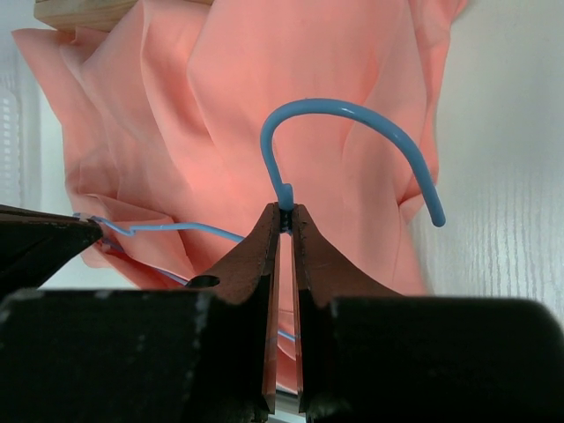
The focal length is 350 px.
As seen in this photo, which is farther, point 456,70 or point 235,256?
point 456,70

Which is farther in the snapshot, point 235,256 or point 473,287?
point 473,287

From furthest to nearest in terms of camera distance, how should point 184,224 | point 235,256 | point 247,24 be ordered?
point 184,224
point 247,24
point 235,256

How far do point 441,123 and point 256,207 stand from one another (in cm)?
17.0

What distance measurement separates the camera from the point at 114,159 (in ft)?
1.20

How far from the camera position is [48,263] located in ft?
0.72

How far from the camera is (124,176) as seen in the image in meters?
0.36

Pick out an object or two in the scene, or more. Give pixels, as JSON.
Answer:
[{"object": "light-blue hanger", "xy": [335, 105]}]

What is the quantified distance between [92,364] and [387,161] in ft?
0.81

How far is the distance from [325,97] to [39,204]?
40.9 cm

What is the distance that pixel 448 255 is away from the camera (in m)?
0.26

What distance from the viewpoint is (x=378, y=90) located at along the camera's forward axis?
0.25 m

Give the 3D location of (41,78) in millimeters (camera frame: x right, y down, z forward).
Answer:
(-272, -120, 350)

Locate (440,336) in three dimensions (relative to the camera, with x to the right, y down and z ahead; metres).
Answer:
(0.016, 0.016, 0.035)

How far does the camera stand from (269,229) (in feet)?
0.40

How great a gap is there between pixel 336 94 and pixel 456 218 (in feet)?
0.44

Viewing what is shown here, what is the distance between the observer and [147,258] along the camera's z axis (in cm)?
33.1

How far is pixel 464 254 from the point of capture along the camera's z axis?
256 millimetres
